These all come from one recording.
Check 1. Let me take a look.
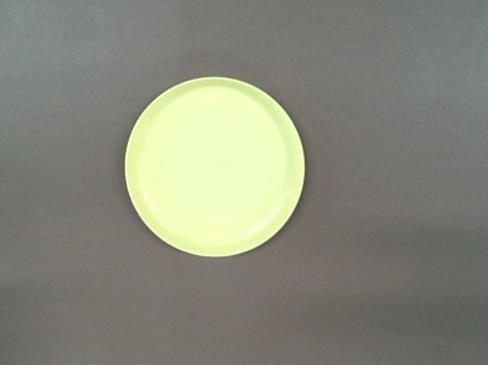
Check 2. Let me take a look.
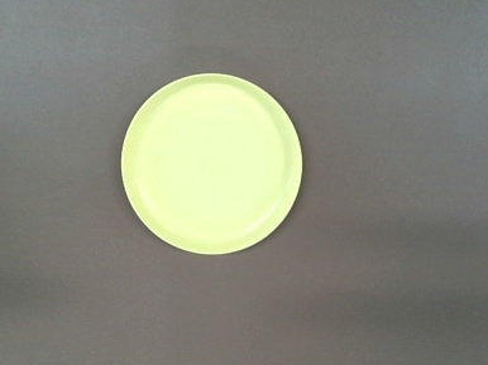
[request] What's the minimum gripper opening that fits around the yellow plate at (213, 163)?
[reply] Looks like 188 millimetres.
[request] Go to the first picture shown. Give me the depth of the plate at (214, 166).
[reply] Estimated at 518 millimetres.
